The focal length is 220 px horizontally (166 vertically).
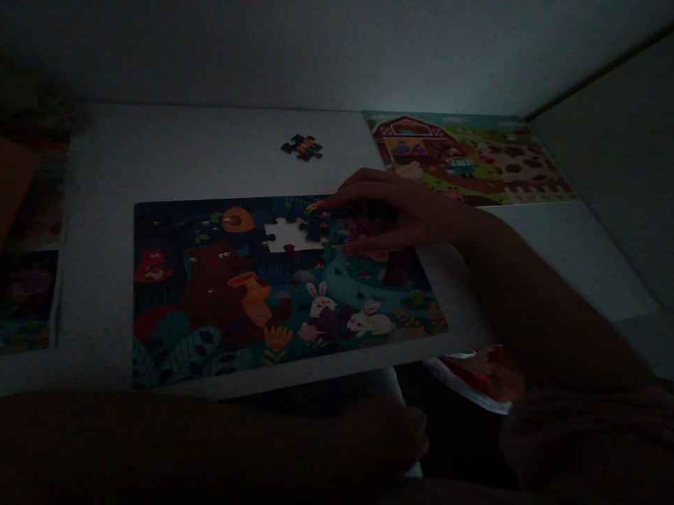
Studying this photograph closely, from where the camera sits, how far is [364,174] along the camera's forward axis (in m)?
0.242

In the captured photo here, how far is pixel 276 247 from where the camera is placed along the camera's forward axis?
0.754 ft

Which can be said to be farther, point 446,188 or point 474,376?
point 474,376

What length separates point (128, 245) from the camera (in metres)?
0.171

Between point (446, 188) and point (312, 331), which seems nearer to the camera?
point (312, 331)

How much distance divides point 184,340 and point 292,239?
16.7cm

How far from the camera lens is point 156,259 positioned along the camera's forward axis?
177 mm

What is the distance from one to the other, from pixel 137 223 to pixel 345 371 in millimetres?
285

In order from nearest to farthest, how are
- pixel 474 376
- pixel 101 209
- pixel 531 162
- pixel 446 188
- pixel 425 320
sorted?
pixel 101 209 → pixel 425 320 → pixel 446 188 → pixel 531 162 → pixel 474 376

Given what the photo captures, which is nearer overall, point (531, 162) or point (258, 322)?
point (258, 322)

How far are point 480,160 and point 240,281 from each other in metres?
0.430

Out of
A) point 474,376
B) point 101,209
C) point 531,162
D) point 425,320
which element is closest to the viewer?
point 101,209

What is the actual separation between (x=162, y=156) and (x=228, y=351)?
0.942 ft

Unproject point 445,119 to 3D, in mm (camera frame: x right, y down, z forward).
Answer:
(170, -287, 404)

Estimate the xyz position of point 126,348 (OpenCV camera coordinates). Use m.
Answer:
(-0.179, 0.111, 0.150)

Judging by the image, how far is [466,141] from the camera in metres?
0.402

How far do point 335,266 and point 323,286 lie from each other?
0.108 ft

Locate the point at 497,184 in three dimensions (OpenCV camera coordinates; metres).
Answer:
(0.228, -0.134, 0.388)

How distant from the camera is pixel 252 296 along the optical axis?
8.02 inches

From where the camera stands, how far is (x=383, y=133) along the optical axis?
0.347 meters

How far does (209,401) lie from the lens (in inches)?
6.50

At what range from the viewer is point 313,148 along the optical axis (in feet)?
0.960

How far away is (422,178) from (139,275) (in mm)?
388
